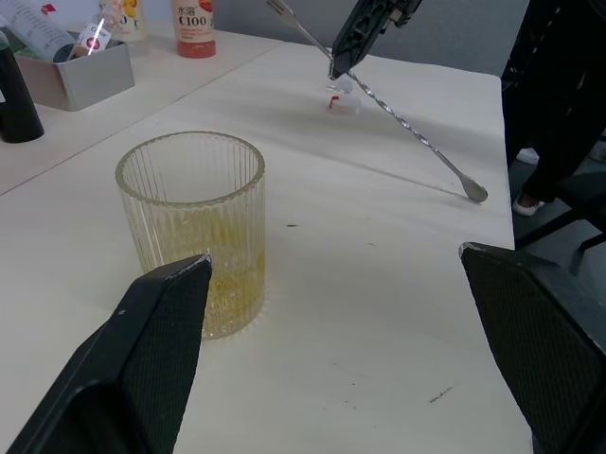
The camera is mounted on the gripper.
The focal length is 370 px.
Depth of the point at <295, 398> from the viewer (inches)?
7 in
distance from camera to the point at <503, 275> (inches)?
3 in
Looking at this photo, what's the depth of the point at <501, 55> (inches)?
25 in
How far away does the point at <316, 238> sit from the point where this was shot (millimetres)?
279 mm
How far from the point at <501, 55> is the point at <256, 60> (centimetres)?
42 cm
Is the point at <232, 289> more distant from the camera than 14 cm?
yes
